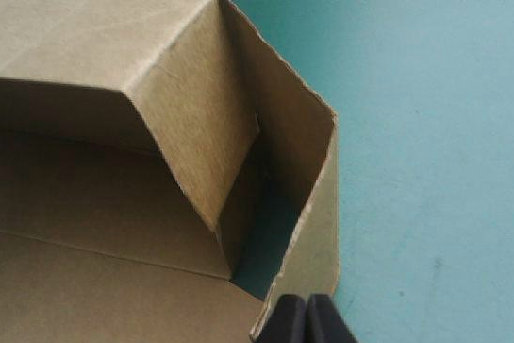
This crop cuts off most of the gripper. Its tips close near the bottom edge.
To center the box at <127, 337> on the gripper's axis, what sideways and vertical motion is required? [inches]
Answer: 4.9 inches left / 5.2 inches down
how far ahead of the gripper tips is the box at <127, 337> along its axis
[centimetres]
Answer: Around 17.5 centimetres
